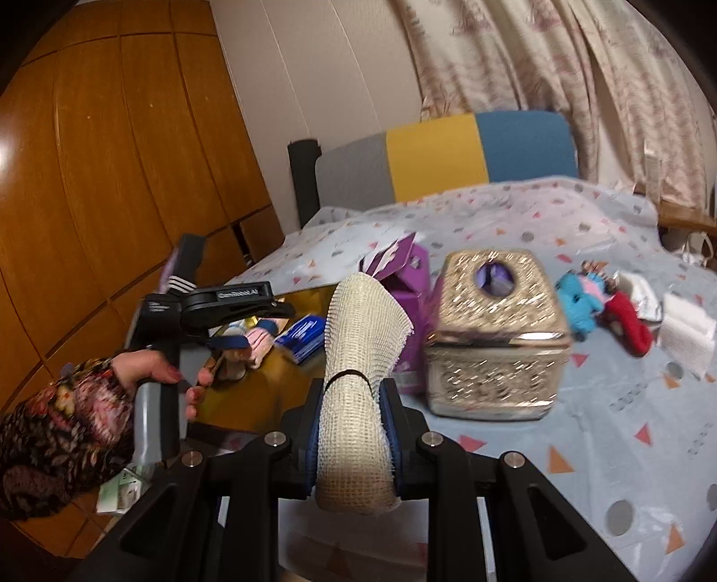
depth to point <441, 515> (cm) ... 4.9
camera-nearest of point <173, 235> and point <173, 425> ... point <173, 425>
depth of point <577, 366> (cm) ... 22.1
point <331, 173> z distance from camera (cm) ... 113.5
